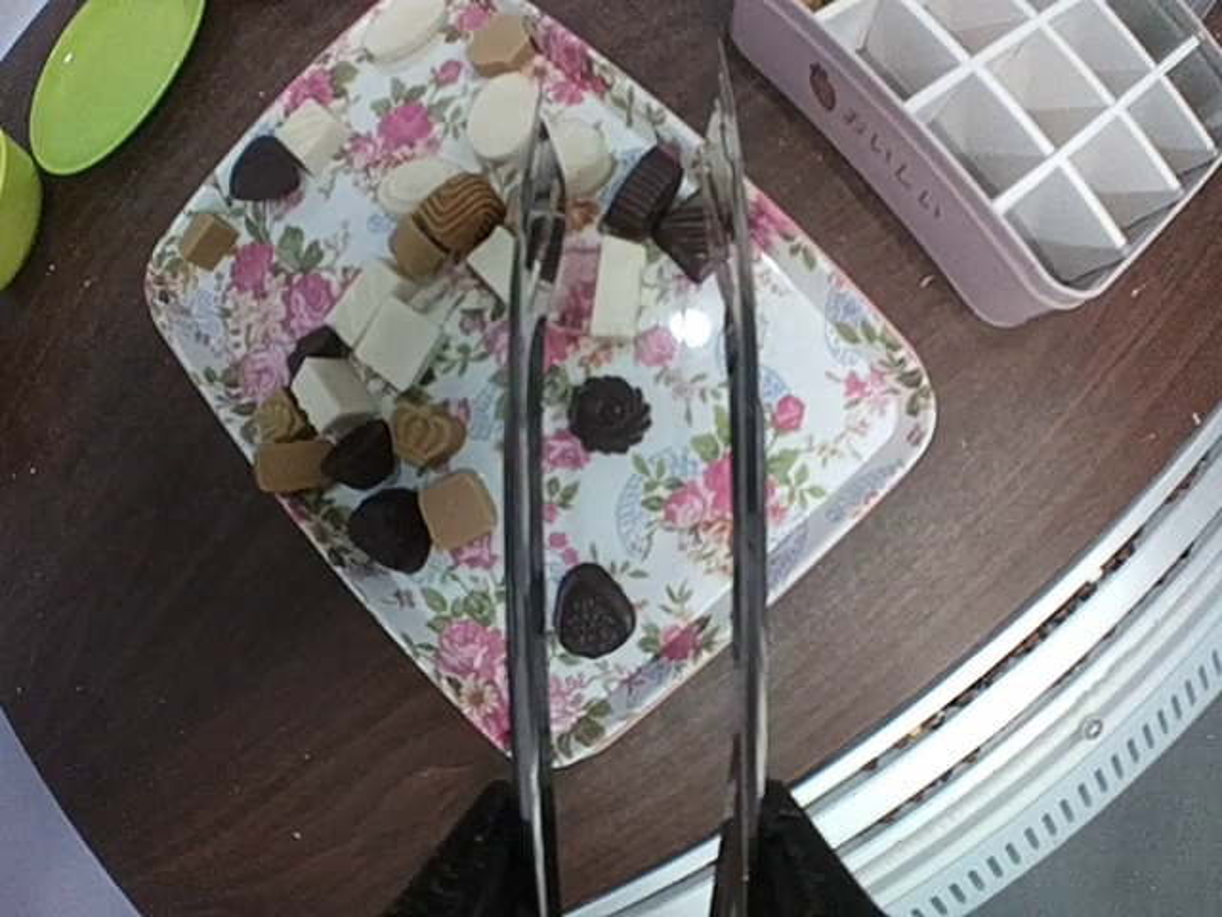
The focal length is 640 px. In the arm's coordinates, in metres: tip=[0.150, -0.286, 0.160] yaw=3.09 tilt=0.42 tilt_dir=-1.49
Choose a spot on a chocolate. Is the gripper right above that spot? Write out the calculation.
Chocolate: at (596, 616)
Where the gripper would land: (656, 613)
Gap right in the image ≈ -0.021 m
Gap up in the image ≈ 0.002 m
Image right, in the arm's axes = (cos(yaw), sin(yaw)) = (cos(3.09), sin(3.09)) = (-0.999, 0.052)
Image up, in the arm's axes = (-sin(yaw), cos(yaw)) = (-0.052, -0.999)
Move = gap right * image right + gap up * image up = -0.021 * (-0.999, 0.052) + 0.002 * (-0.052, -0.999) = (0.021, -0.003) m
Target = tip + move = (0.150, -0.286) + (0.021, -0.003) = (0.171, -0.289) m
Distance to move = sqrt(0.021^2 + (-0.003)^2) = 0.021 m
Lined up (within 0.02 m)? 0.021 >= 0.02, so no
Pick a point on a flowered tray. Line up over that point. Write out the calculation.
Flowered tray: at (846, 386)
Where the gripper would land: (656, 613)
Gap right in the image ≈ 0.071 m
Gap up in the image ≈ 0.085 m
Image right, in the arm's axes = (cos(yaw), sin(yaw)) = (cos(3.09), sin(3.09)) = (-0.999, 0.052)
Image up, in the arm's axes = (-sin(yaw), cos(yaw)) = (-0.052, -0.999)
Move = gap right * image right + gap up * image up = 0.071 * (-0.999, 0.052) + 0.085 * (-0.052, -0.999) = (-0.075, -0.081) m
Target = tip + move = (0.150, -0.286) + (-0.075, -0.081) = (0.075, -0.367) m
Distance to move = sqrt((-0.075)^2 + (-0.081)^2) = 0.110 m
Lined up to begin with (within 0.02 m)? 0.110 >= 0.02, so no
